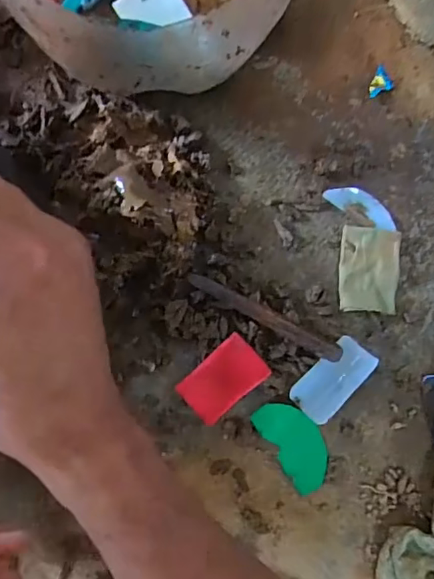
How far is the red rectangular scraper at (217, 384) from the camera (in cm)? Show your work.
Opposite edges: (192, 408), (255, 351)
True size across the line of sight ≈ 7.4 cm
Size in pixels = √((255 - 192)² + (408 - 351)²) = 85 px
Focal length ≈ 530 px
Distance from the camera = focal length · true size / size in pixels = 530 · 7.4 / 85 = 46.1 cm
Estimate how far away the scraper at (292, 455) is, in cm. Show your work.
Opposite edges: (266, 403), (321, 486)
True size across the line of sight ≈ 8.6 cm
Size in pixels = √((321 - 266)² + (486 - 403)²) = 100 px
Distance from the camera = focal length · true size / size in pixels = 530 · 8.6 / 100 = 45.6 cm
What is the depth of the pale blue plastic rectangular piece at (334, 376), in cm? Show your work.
Opposite edges: (364, 349), (302, 411)
True size across the line of sight ≈ 7.6 cm
Size in pixels = √((364 - 302)² + (411 - 349)²) = 88 px
Distance from the camera = focal length · true size / size in pixels = 530 · 7.6 / 88 = 45.8 cm
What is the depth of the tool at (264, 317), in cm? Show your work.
Opposite edges: (187, 277), (340, 356)
True size across the line of sight ≈ 14.9 cm
Size in pixels = √((340 - 187)² + (356 - 277)²) = 172 px
Distance from the camera = focal length · true size / size in pixels = 530 · 14.9 / 172 = 45.9 cm
